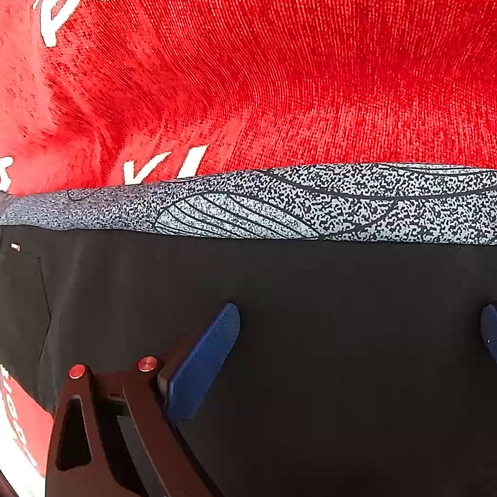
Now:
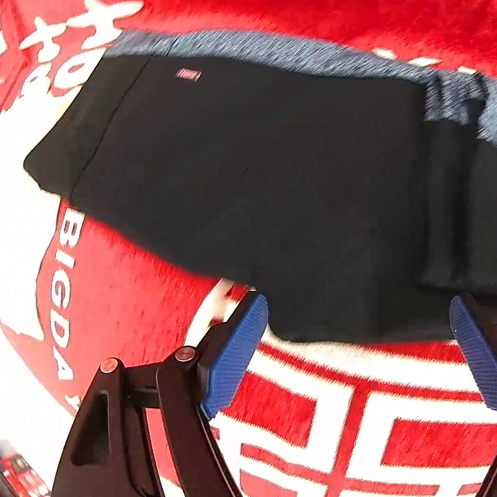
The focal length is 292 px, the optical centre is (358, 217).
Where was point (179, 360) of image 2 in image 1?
on the gripper
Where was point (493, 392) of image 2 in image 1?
on the gripper
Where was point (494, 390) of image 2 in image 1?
on the gripper
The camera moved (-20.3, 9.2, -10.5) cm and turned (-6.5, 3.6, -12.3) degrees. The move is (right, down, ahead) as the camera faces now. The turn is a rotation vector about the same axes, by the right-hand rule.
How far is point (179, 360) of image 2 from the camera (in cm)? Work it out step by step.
In image 1: it moves with the camera, so can't triangulate
Depth ≈ 6.6 cm
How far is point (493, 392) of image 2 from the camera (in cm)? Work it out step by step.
In image 1: it moves with the camera, so can't triangulate
Depth ≈ 6.7 cm
